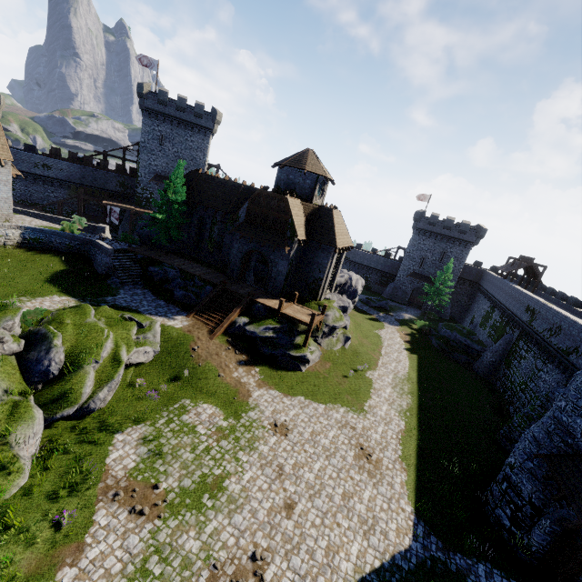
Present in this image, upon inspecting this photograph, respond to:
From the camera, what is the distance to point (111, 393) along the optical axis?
1622 centimetres

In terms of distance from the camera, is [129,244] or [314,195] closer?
[314,195]

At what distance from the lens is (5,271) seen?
75.0 feet

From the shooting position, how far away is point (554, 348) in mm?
22984

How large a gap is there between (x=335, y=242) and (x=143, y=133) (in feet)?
119

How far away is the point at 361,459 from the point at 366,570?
5465 millimetres

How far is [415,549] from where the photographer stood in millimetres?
13211

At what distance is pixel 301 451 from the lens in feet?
53.9

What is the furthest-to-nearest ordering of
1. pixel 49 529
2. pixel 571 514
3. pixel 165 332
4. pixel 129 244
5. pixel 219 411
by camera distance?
pixel 129 244
pixel 165 332
pixel 219 411
pixel 571 514
pixel 49 529

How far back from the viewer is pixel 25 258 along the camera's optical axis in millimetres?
25625

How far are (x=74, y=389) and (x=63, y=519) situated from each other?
5806 millimetres

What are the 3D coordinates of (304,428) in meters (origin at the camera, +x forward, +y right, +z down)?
(18.12, 0.82, 8.58)

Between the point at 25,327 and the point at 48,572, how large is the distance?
12435mm

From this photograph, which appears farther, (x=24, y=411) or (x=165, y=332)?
(x=165, y=332)

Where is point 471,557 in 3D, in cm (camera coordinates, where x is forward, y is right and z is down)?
(1366, 848, 1253)

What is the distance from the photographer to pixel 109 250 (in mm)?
26578

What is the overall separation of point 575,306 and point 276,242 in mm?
32057

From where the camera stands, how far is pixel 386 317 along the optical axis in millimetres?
44500

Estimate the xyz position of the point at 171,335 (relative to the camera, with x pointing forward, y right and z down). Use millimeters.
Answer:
(21109, -8675, 3199)

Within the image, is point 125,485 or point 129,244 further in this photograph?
point 129,244

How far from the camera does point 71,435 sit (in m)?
13.8

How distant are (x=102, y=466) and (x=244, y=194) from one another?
26132 millimetres

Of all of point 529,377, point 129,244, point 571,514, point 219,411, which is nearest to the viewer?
point 571,514
